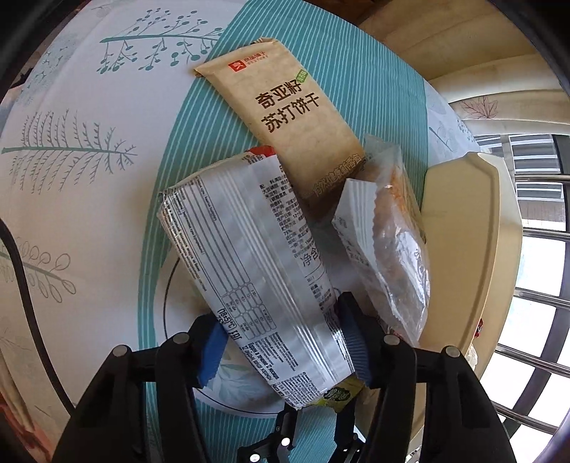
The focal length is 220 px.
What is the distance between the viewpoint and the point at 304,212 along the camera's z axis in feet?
0.46

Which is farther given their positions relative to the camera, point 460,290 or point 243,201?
point 460,290

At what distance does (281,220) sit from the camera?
0.10 m

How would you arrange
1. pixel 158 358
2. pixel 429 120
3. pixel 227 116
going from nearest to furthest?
pixel 158 358 < pixel 227 116 < pixel 429 120

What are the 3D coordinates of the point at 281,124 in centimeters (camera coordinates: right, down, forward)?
(-0.2, -7.0, 11.7)

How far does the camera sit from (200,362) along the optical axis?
6.9cm

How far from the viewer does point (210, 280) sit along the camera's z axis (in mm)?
90

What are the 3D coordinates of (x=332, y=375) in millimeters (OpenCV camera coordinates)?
(30, 82, 115)

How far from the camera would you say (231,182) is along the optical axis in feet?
0.29

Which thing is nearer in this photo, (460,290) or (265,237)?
(265,237)

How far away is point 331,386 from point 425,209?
17.8 centimetres

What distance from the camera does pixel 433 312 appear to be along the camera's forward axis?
14.6 centimetres

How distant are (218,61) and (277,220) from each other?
0.373 feet

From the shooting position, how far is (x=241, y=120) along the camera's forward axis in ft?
0.40

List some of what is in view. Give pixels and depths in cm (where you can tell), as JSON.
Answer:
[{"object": "long white wrapped pack", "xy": [249, 256], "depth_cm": 9.3}, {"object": "brown cracker pack", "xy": [289, 117], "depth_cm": 11.8}, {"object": "clear bag", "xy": [388, 243]}]

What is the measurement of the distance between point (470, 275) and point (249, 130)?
189 millimetres

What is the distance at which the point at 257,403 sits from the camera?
0.475 ft

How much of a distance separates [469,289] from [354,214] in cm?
12.9
